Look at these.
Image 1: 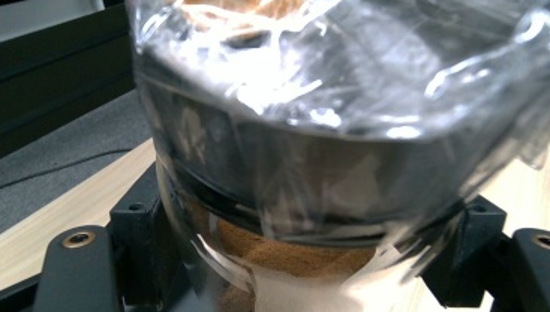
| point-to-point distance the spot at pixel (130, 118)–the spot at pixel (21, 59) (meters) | 0.53 |
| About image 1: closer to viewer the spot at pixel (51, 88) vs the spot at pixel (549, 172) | spot at pixel (549, 172) |
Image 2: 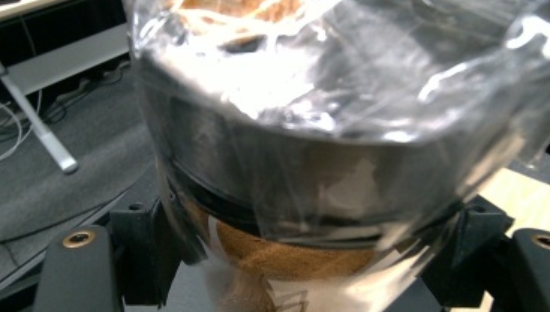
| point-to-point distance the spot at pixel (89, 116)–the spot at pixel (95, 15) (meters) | 0.55 |
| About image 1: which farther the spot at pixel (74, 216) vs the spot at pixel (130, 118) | spot at pixel (130, 118) |
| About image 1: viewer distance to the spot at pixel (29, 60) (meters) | 1.46 |
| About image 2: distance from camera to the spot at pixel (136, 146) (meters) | 1.64 |
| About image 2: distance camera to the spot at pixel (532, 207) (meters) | 0.58 |
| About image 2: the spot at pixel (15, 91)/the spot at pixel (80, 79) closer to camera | spot at pixel (15, 91) |
